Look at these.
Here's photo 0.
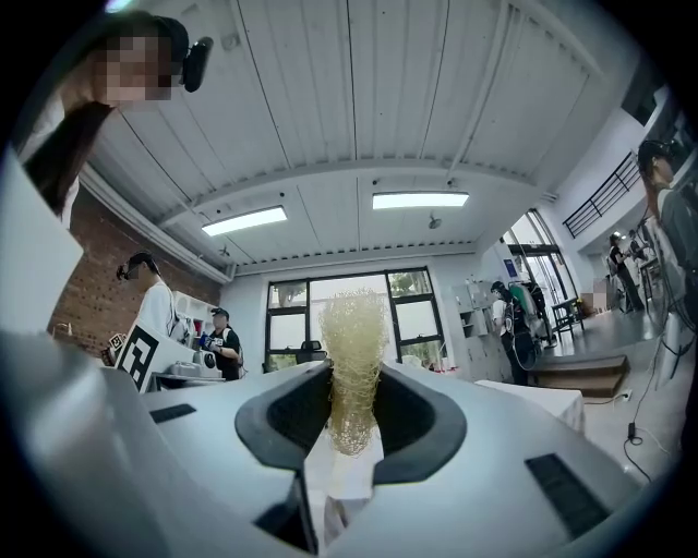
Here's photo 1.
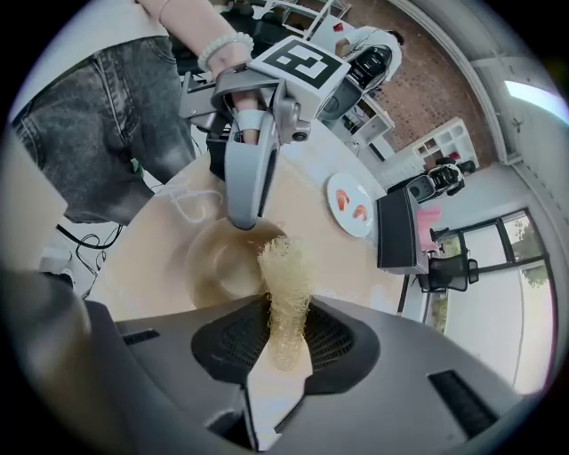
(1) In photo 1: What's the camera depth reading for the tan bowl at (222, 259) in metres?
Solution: It's roughly 0.16 m from the lens.
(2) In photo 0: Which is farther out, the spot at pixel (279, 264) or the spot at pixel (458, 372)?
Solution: the spot at pixel (279, 264)
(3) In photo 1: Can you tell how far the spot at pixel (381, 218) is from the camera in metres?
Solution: It's about 0.33 m away.
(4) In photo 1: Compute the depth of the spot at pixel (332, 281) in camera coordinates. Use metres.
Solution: About 0.23 m.
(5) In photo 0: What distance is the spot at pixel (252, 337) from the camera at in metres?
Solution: It's roughly 2.79 m from the lens.
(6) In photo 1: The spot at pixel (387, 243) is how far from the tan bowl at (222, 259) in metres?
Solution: Around 0.36 m.
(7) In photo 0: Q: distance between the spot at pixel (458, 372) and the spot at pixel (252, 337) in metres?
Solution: approx 3.74 m
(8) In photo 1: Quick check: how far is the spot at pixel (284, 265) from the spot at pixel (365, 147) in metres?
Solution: Looks like 3.12 m.
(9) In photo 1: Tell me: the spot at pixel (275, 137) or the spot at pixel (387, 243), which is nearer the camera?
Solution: I'd say the spot at pixel (275, 137).
